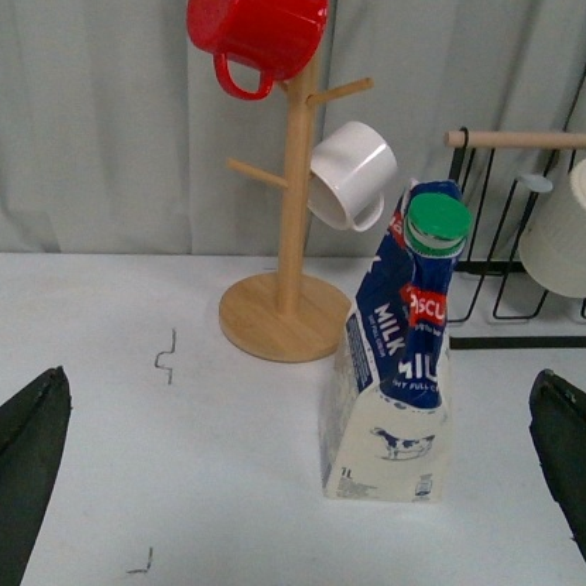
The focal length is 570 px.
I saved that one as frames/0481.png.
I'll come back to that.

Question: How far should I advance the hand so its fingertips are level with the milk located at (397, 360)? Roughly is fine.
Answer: 150 millimeters

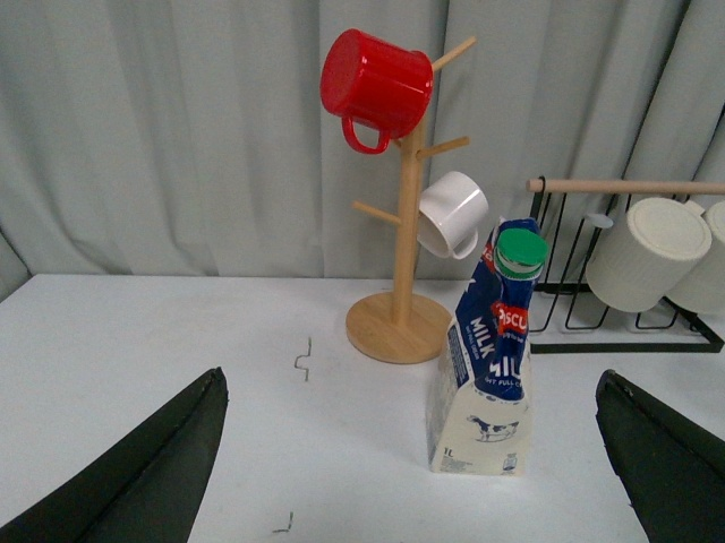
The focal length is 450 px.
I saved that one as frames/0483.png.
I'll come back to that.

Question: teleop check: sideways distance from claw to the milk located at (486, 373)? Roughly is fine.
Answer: right by 72 millimeters

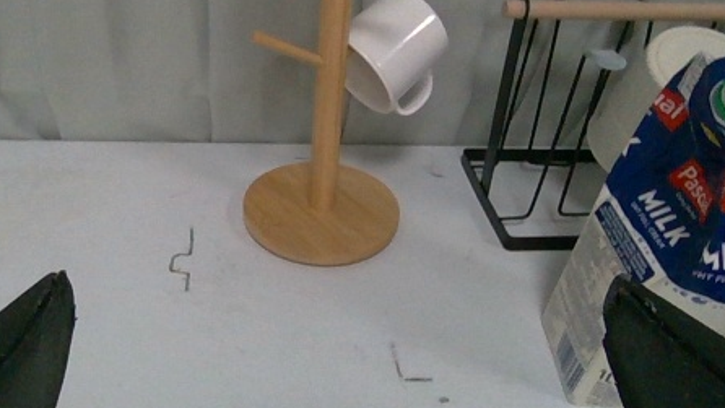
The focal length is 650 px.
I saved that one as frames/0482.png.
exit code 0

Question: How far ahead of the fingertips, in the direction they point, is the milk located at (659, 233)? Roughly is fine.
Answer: 188 millimeters

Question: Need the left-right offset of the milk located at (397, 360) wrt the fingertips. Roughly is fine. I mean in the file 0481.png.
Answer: right by 74 millimeters

